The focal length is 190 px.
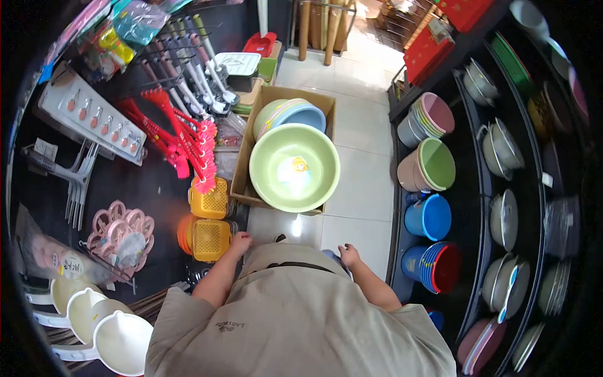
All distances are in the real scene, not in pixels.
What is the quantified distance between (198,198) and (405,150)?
66.01 inches

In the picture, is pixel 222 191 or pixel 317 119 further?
pixel 222 191

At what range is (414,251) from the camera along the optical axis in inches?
50.52

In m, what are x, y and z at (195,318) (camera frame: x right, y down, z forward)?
(-0.174, 0.210, 0.230)

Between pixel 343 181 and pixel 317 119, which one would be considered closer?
pixel 317 119

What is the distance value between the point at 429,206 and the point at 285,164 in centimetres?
109.0

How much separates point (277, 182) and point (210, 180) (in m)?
0.291

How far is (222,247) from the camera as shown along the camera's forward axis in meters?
1.011

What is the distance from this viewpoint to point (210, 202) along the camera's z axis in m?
1.076

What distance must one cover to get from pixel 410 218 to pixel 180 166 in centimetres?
162.1

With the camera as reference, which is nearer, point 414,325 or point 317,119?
point 414,325

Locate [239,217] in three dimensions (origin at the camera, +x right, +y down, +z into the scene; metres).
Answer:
(-0.421, 0.182, 1.239)

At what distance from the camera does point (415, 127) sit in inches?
51.03

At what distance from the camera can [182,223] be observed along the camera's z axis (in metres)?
1.021

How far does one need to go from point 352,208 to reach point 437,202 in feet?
2.343

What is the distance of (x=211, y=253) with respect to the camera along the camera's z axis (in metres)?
1.012

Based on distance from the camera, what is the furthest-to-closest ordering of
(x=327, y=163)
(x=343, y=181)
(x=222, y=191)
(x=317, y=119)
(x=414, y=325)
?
(x=343, y=181)
(x=222, y=191)
(x=317, y=119)
(x=327, y=163)
(x=414, y=325)

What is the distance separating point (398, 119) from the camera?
1.649 meters

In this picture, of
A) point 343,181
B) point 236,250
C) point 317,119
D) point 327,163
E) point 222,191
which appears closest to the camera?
point 236,250

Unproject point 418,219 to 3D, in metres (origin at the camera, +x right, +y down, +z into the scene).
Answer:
(0.892, 0.219, 1.283)

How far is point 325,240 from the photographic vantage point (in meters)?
1.539

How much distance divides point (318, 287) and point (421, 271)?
3.898 feet

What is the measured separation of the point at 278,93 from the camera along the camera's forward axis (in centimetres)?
89.0
